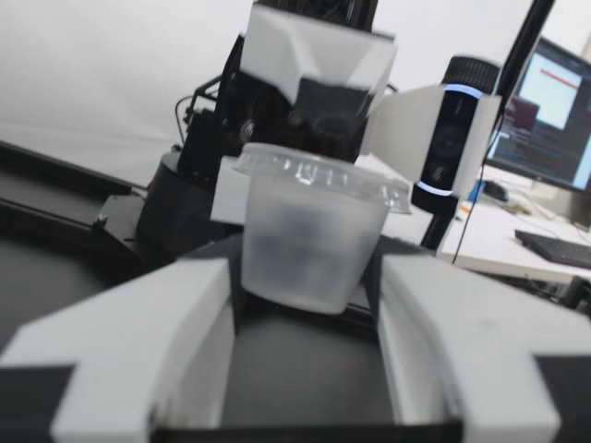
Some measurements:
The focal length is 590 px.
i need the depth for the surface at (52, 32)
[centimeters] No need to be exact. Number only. 76
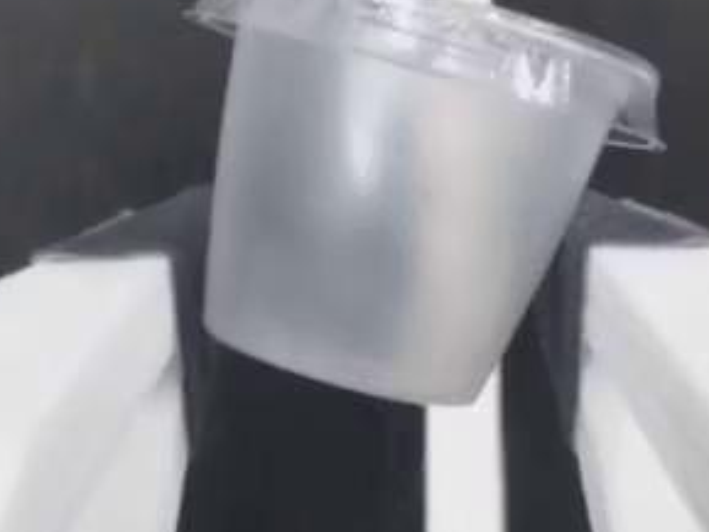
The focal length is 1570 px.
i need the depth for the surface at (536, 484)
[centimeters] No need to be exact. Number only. 20
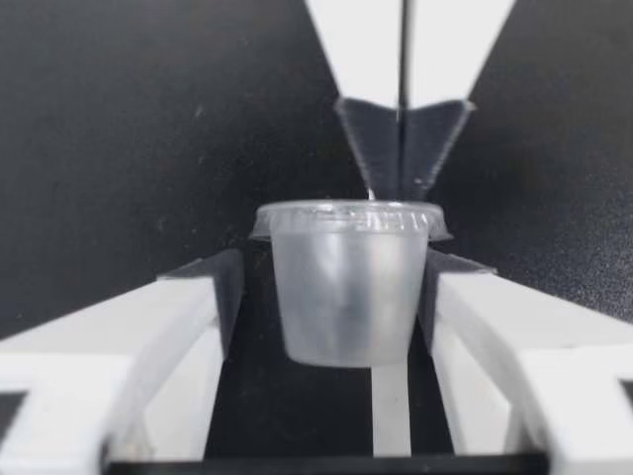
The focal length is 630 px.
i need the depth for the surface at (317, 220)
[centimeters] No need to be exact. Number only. 10
